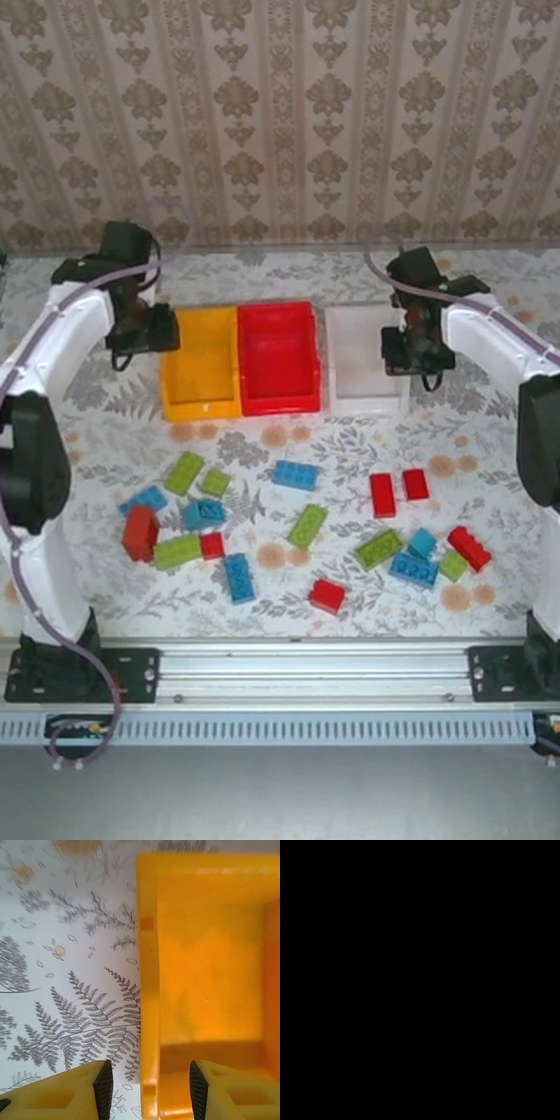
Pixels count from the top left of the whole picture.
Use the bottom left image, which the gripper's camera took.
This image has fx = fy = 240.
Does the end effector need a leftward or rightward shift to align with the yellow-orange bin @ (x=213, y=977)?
right
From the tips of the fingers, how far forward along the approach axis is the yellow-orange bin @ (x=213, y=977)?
11.8 cm
